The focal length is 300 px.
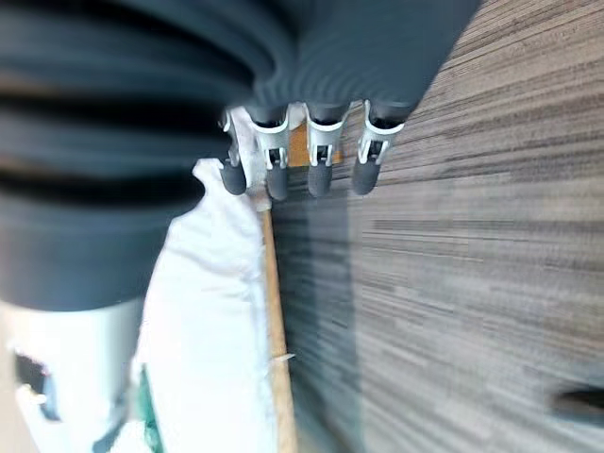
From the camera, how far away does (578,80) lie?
466 mm

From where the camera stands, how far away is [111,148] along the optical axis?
58mm

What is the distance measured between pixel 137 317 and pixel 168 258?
0.523m

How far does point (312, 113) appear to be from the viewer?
0.414 ft

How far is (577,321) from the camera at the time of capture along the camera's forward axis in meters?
0.522

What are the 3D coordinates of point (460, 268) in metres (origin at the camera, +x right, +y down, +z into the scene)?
(0.394, 0.063, 0.683)

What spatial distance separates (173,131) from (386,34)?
1.87 inches

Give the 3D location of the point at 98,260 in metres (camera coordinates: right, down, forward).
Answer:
(-0.050, 0.005, 0.080)

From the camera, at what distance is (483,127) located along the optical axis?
1.934 feet

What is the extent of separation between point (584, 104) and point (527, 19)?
0.592ft

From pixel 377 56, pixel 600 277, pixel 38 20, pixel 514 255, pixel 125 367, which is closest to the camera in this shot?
pixel 38 20

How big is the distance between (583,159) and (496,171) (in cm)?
12.8

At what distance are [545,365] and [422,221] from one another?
1.222ft

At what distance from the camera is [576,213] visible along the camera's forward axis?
0.499 meters

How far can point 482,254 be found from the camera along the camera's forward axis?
636 millimetres

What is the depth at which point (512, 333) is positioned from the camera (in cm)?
61.6

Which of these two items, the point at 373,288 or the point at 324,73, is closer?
the point at 324,73

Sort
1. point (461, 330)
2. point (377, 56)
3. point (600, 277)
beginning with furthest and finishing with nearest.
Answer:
point (461, 330)
point (600, 277)
point (377, 56)

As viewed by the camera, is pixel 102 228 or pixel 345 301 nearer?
pixel 102 228

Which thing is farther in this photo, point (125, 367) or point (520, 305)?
point (520, 305)

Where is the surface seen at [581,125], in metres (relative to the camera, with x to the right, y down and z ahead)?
(0.472, -0.185, 0.473)

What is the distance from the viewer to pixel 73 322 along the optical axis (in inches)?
4.70

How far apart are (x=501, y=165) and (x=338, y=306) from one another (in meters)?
0.652
